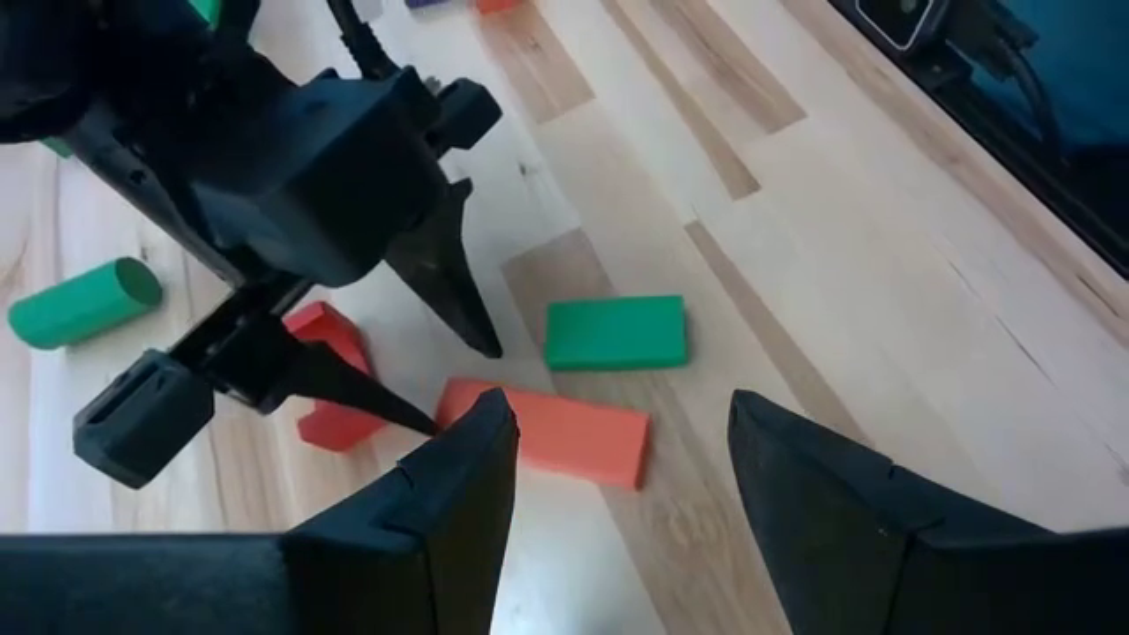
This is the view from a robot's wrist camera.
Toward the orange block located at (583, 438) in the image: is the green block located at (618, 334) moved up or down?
Down.

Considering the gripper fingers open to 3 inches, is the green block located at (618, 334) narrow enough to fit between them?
Yes.

